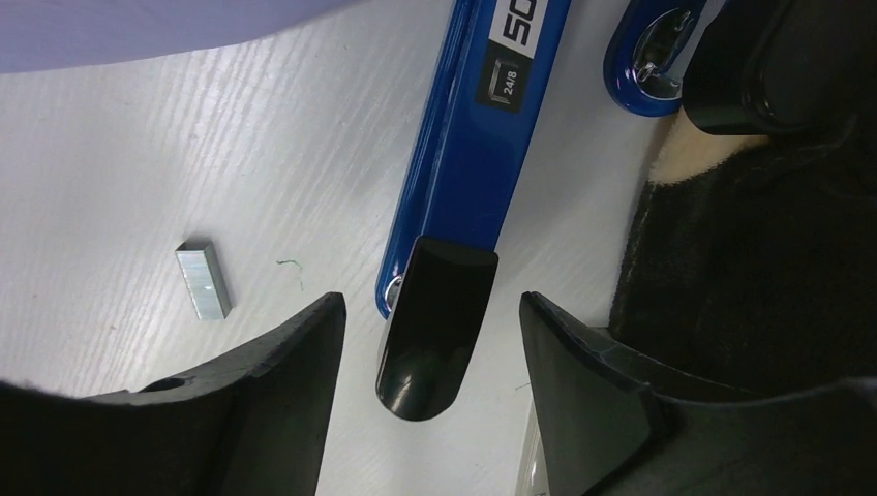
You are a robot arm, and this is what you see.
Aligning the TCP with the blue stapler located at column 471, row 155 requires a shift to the right.
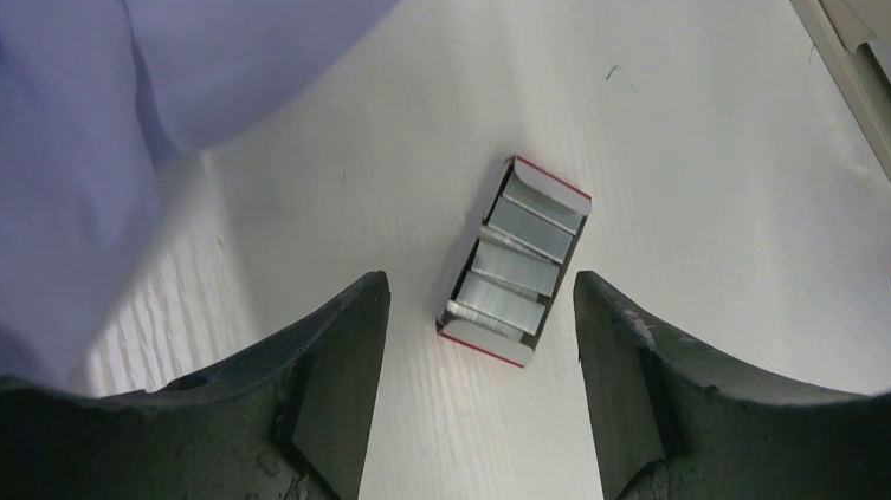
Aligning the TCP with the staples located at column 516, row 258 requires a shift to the right.
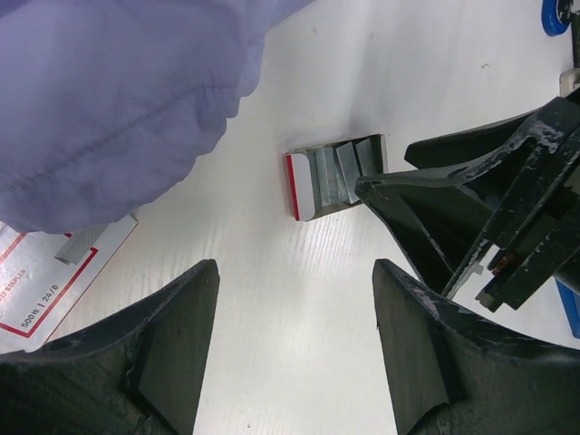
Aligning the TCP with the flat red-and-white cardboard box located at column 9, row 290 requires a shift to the left.
